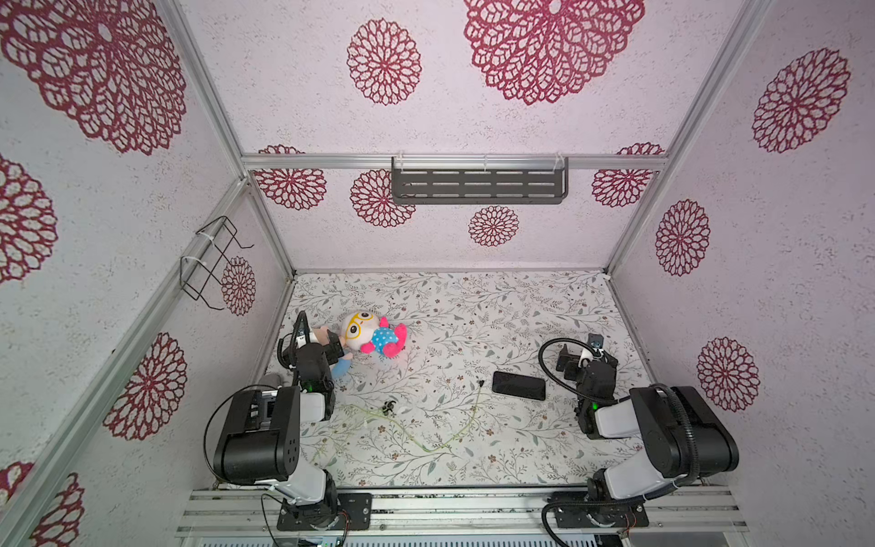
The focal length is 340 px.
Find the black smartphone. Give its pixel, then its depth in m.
(501, 380), 0.966 m
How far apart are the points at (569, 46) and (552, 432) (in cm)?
91.5
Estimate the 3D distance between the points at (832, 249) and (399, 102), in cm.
91.1
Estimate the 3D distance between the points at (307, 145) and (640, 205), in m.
1.008
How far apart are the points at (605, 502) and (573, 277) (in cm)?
76.1
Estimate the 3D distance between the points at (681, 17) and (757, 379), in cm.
78.9
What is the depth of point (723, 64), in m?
0.763
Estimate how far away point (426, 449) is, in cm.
84.5
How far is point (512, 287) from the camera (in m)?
1.197
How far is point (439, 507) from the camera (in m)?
0.771
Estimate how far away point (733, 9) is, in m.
0.713
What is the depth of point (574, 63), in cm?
78.4
